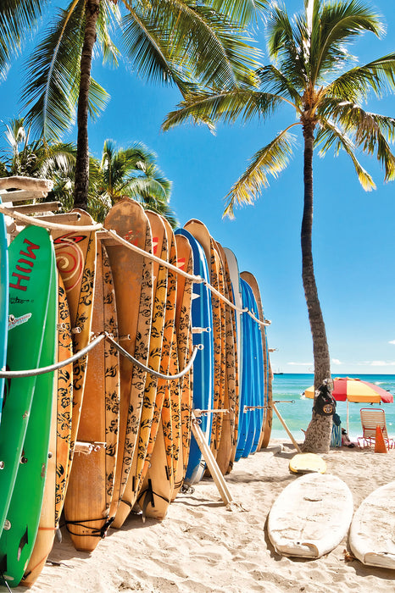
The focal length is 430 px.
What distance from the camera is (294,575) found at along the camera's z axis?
7.66 ft

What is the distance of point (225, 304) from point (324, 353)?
3.33m

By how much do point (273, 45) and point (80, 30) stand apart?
368cm

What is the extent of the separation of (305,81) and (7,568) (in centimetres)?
833

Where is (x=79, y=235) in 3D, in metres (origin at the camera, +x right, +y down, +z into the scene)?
(-0.72, -0.37, 2.59)

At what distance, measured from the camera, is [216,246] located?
189 inches

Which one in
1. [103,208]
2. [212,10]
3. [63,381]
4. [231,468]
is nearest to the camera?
[63,381]

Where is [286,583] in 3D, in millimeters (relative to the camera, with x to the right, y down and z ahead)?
(471, 1510, 2248)

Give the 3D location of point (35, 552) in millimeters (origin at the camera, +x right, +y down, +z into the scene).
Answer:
(-767, 1211, 2018)

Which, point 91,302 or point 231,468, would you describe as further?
point 231,468

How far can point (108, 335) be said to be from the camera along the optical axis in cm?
257

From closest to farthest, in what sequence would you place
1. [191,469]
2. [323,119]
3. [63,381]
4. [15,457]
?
[15,457] → [63,381] → [191,469] → [323,119]

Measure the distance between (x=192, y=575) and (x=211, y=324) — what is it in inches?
88.6

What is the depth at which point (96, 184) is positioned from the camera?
50.6 ft

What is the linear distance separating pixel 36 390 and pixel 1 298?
0.54 meters

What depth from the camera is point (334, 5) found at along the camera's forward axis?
745 cm

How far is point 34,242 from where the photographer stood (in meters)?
2.25

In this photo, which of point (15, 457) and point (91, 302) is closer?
point (15, 457)

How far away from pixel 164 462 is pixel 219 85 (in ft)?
20.9

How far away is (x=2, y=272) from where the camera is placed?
1780 millimetres

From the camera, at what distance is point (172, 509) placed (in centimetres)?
337

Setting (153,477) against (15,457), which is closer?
(15,457)

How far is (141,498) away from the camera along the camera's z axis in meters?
3.14
